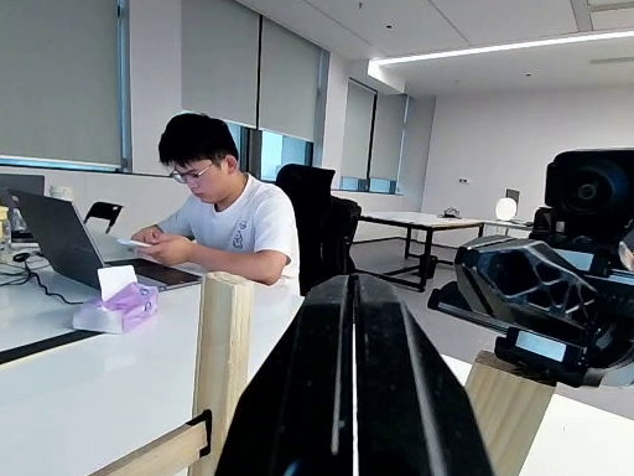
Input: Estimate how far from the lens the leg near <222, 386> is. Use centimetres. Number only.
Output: 20
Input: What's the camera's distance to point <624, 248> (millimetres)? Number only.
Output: 176
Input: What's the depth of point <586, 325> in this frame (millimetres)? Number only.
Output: 140
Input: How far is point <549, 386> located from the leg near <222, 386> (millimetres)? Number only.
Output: 166
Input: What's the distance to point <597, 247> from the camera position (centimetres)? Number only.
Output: 17
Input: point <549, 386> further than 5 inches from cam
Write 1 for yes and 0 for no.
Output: 1
